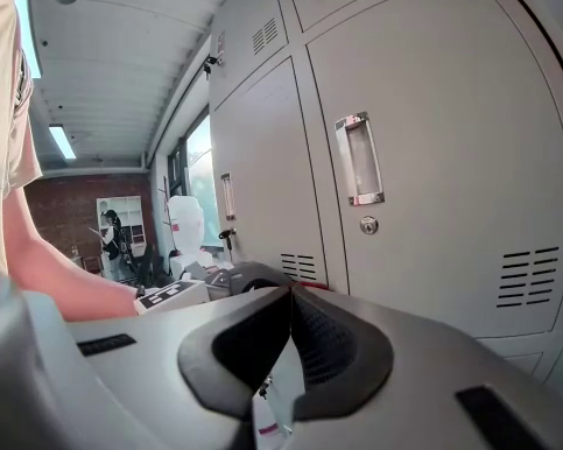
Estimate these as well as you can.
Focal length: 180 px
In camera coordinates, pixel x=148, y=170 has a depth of 3354 mm.
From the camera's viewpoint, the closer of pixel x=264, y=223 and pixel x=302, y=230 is pixel x=302, y=230.
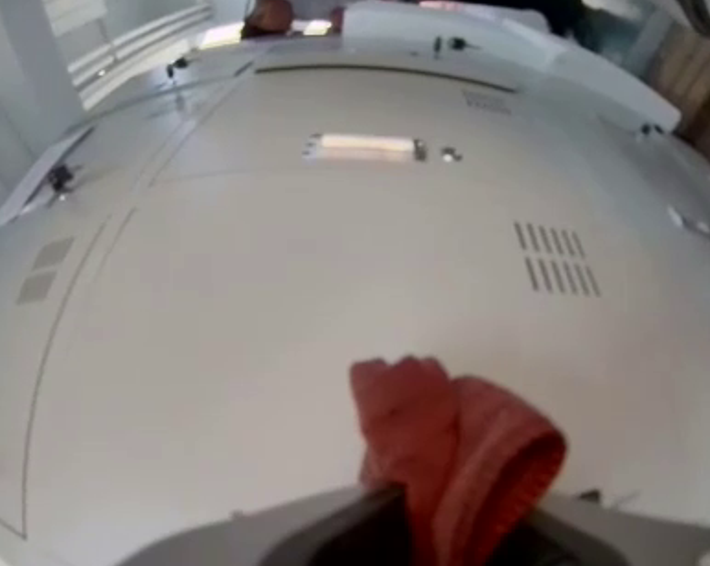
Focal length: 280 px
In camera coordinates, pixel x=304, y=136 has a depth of 269 mm.
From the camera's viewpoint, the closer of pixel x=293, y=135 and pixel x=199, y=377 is pixel x=199, y=377.
